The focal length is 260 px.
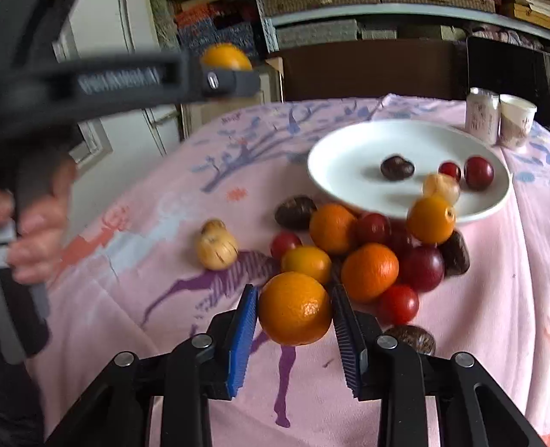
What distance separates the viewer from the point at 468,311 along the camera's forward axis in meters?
0.154

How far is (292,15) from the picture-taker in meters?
0.953

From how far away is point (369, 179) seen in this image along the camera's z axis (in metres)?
0.307

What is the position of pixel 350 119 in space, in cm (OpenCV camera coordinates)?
(15.0, -21.2, 49.1)

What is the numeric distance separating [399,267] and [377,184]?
14.2 centimetres

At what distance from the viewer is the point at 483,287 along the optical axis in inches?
6.45

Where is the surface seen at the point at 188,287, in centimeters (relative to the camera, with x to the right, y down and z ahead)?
(-8.7, 6.4, 25.0)

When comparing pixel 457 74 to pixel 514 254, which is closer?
pixel 514 254

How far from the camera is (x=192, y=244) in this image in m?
0.300

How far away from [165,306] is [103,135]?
126.7cm

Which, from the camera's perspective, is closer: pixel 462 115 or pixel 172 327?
pixel 172 327

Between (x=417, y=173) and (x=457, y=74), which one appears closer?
(x=417, y=173)

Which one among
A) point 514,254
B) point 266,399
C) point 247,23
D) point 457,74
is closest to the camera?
point 266,399

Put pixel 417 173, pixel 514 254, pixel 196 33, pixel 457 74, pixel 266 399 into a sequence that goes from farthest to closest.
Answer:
1. pixel 196 33
2. pixel 457 74
3. pixel 417 173
4. pixel 514 254
5. pixel 266 399

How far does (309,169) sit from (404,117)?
0.308 m

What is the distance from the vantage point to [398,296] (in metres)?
0.162

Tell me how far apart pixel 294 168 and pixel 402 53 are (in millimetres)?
952

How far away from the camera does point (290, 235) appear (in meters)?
0.238

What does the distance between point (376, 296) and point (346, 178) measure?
0.180 m

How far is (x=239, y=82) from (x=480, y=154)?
12.97 inches

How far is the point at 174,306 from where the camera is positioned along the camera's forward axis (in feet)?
0.766

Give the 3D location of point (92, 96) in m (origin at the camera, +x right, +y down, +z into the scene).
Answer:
(-0.054, -0.037, 0.057)

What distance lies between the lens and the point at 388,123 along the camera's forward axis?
1.213ft
